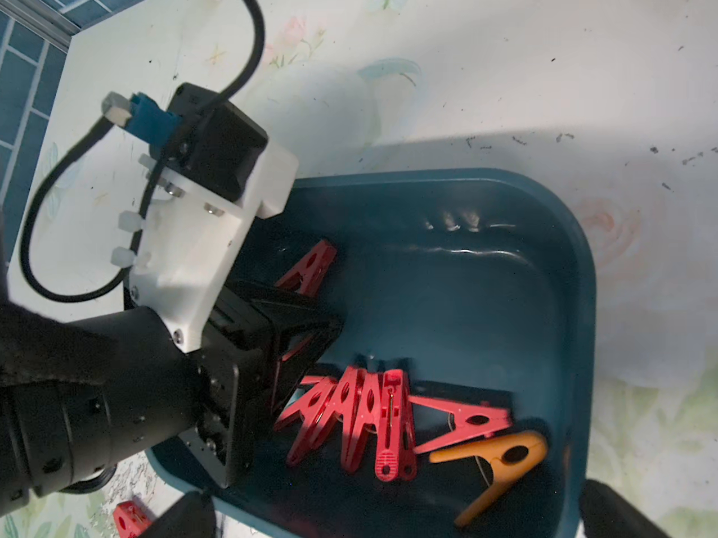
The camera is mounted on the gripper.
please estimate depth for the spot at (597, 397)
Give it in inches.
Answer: 7.0 in
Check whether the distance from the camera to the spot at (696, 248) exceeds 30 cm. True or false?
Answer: False
